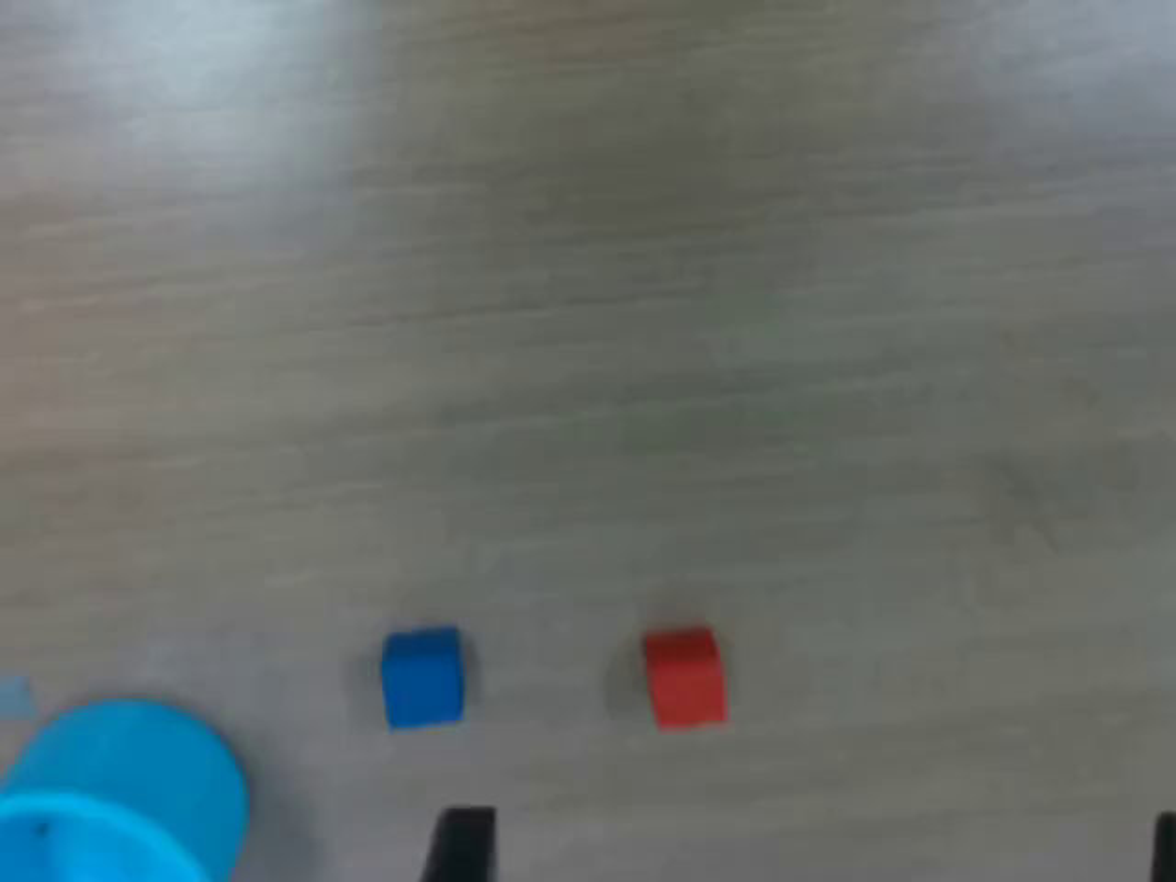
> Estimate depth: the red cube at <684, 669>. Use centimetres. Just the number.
39.4
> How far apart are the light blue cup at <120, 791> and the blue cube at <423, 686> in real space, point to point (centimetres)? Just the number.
9.8
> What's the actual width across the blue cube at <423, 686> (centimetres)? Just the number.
2.8
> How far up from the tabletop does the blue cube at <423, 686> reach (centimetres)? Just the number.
2.8
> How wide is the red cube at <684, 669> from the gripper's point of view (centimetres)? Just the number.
2.6
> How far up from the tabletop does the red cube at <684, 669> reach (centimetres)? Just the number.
2.6
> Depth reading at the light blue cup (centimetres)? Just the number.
35.2
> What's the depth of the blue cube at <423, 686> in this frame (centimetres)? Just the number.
38.8
